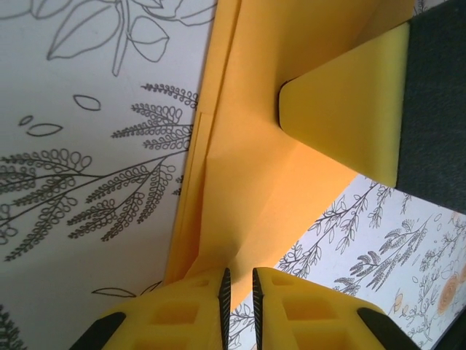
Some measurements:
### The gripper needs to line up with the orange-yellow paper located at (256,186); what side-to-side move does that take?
0.5 cm right

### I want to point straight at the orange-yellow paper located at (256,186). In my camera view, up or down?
up

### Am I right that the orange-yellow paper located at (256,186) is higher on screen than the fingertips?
yes

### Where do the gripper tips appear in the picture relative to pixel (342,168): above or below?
below

